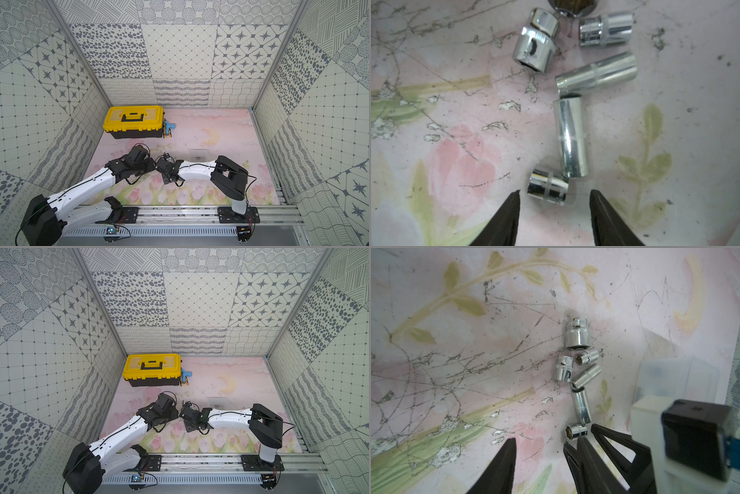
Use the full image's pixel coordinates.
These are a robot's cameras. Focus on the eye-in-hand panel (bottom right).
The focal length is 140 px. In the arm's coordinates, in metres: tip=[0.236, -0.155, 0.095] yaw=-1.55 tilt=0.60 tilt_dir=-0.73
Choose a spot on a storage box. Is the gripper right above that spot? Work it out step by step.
Storage box: pixel (671, 376)
Going straight down, the gripper lands at: (518, 409)
Offset right in the image: about 0.217 m
Offset up in the image: about 0.034 m
Image right, in the arm's axes = (cos(yaw), sin(yaw)) = (cos(-1.55), sin(-1.55)) = (0.021, -1.000)
Image up, in the arm's axes = (-sin(yaw), cos(yaw)) = (1.000, 0.021)
Move = offset right * image right + offset up * image up = 0.217 * (0.021, -1.000) + 0.034 * (1.000, 0.021) = (0.039, -0.216) m
New position = tip + move = (0.236, -0.155) + (0.039, -0.216) = (0.275, -0.371) m
Distance to move = sqrt(0.039^2 + (-0.216)^2) = 0.219 m
Lined up (within 0.02 m)? 0.219 >= 0.02, so no
